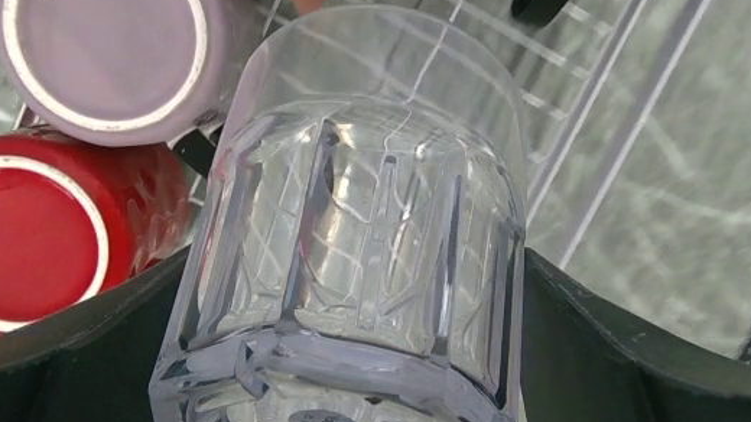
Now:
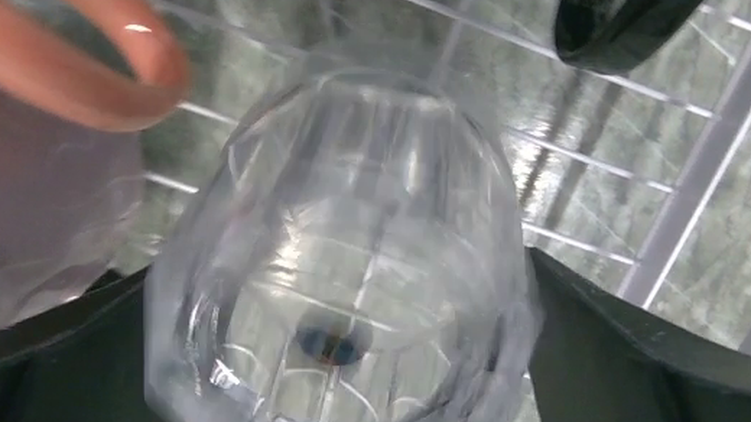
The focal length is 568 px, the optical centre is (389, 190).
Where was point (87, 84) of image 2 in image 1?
out of view
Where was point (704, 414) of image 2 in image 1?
on the gripper
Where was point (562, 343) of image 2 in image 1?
on the gripper
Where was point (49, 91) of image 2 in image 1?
out of view
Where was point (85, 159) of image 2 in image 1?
[253, 35]
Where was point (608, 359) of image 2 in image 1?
on the gripper
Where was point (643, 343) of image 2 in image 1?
on the gripper
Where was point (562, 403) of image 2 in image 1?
on the gripper
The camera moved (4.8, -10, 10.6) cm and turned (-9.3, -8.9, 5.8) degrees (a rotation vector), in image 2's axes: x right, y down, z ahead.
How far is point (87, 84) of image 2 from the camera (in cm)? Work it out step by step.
In image 1: out of view, so can't triangulate
Estimated depth ≈ 10.6 cm
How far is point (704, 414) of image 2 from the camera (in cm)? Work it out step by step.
In image 1: it moves with the camera, so can't triangulate
Estimated depth ≈ 6.2 cm
